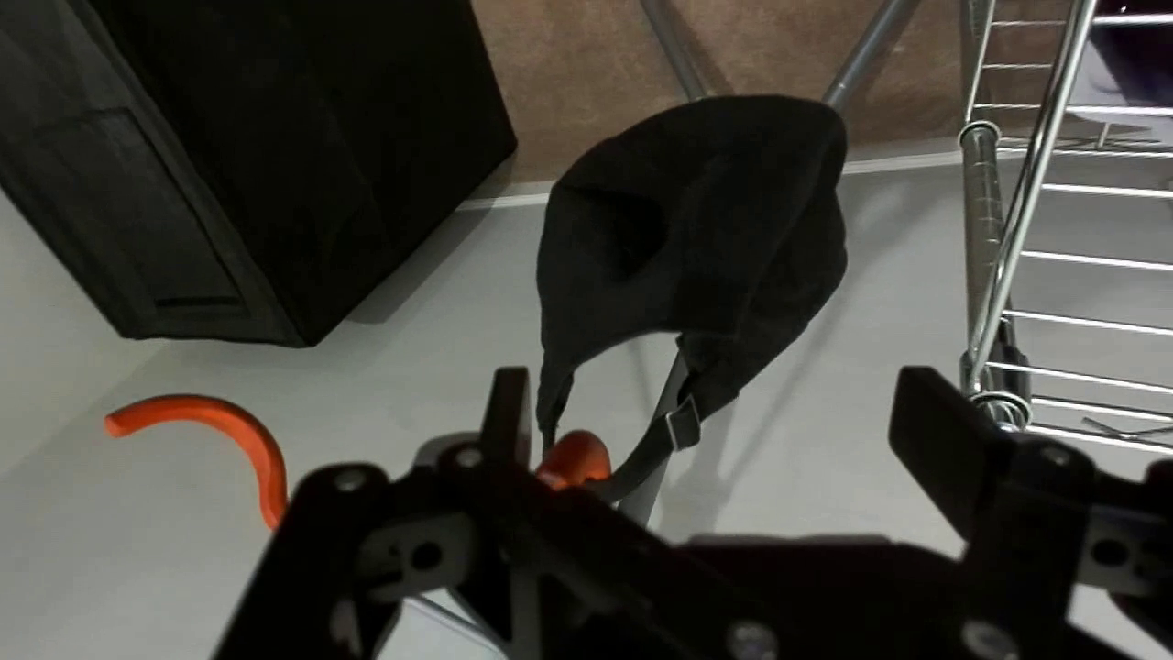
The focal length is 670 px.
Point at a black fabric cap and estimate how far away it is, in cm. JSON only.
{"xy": [724, 230], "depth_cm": 26.0}
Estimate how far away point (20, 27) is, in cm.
86.4
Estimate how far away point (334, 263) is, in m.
1.076
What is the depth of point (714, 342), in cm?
27.7
